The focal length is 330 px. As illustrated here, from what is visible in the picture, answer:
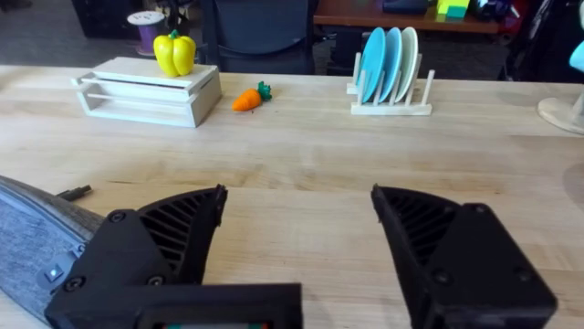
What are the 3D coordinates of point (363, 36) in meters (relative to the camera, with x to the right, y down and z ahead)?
(0.277, -0.506, 1.365)

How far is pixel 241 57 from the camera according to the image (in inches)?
57.16

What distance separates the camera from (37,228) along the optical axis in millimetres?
260

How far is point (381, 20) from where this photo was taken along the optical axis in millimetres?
1259

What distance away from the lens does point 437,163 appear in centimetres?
44.4

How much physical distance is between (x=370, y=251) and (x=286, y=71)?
1.286 meters

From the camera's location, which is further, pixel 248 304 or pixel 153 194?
pixel 153 194

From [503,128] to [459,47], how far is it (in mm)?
2657

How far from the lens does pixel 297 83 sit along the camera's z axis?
62.6 cm

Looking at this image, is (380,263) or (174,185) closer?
(380,263)

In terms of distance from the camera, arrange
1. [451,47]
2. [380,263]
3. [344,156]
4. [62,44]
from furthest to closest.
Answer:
[62,44]
[451,47]
[344,156]
[380,263]

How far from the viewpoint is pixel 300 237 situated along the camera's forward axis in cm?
35.0

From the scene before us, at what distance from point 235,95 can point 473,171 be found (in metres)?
0.392

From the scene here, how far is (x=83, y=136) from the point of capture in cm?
49.1

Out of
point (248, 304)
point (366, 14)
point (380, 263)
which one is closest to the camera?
point (248, 304)

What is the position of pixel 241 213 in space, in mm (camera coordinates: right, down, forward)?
(-61, 60, 375)

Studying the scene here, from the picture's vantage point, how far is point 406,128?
0.507 meters

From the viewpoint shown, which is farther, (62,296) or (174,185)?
(174,185)

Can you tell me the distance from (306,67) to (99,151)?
3.858 feet

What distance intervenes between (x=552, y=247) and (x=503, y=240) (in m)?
0.299

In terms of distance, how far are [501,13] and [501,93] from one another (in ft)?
2.784

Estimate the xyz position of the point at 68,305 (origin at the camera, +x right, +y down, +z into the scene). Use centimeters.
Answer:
(-6.7, 4.3, 9.9)

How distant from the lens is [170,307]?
9.4cm
